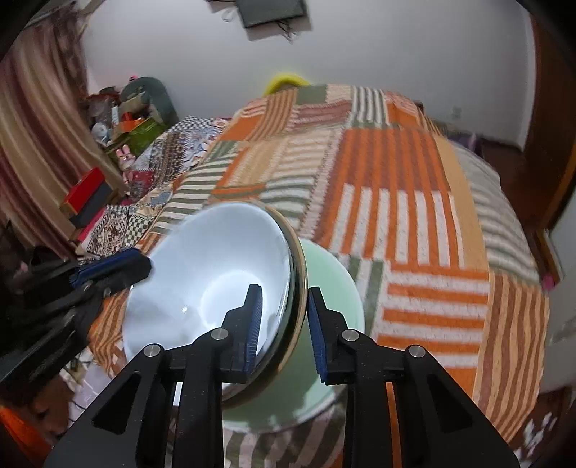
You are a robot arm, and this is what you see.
Prompt: Could you estimate how far the striped blanket at (414, 223) is from the camera?
Response: 8.6 in

Prompt: From this vantage point, how far off is the pale green bowl at (334, 288)?
Response: 7.2 in

Prompt: whats closer to the camera the white bowl at (208, 284) or the point at (103, 140)
Response: the white bowl at (208, 284)

Prompt: Can you tell if the point at (183, 292) is more than 20 in away from the camera? Write 1 for yes and 0 for no.
Response: 0

